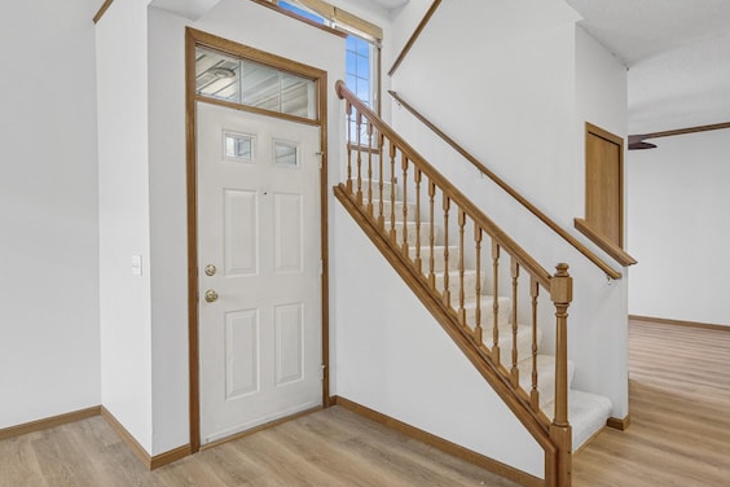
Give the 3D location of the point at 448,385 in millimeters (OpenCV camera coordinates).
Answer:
(477, 815, 2624)

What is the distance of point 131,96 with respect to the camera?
2584 mm

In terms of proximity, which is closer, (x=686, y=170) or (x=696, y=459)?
(x=696, y=459)

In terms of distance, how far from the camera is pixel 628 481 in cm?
241

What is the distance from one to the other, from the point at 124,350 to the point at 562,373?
250cm

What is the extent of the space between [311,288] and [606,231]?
2.41m

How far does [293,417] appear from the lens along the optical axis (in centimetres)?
310

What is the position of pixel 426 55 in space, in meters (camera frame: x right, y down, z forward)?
(0.57, -1.76, 4.25)

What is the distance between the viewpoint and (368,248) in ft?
10.2

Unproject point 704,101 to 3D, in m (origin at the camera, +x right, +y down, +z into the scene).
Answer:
(3.60, -1.51, 4.94)

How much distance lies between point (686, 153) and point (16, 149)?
7435 mm

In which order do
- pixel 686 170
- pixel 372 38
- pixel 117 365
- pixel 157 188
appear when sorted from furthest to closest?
pixel 686 170
pixel 372 38
pixel 117 365
pixel 157 188

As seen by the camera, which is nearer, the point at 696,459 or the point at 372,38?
the point at 696,459

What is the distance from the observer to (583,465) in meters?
2.57

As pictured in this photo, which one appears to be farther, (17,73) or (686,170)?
(686,170)

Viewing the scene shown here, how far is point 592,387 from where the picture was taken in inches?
128

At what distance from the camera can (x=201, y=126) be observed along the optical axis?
8.63 ft

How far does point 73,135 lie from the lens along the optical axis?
2.99 meters

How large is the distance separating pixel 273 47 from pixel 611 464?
10.6 feet

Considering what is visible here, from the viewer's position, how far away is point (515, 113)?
3546 millimetres

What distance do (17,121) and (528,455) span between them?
3.57 meters

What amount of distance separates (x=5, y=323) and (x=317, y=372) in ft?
6.63

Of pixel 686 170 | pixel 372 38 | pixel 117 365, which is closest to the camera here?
pixel 117 365
